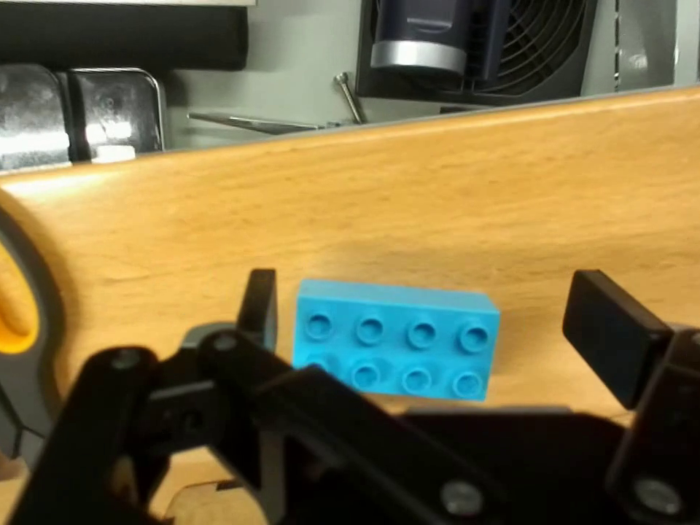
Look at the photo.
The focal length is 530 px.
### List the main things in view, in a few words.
Blue toy brick, black gripper, scissors-like handle, screw, fan grille, wooden surface

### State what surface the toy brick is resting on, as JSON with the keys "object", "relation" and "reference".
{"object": "toy brick", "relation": "on", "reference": "wooden surface"}

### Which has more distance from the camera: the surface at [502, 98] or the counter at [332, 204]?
surface at [502, 98]

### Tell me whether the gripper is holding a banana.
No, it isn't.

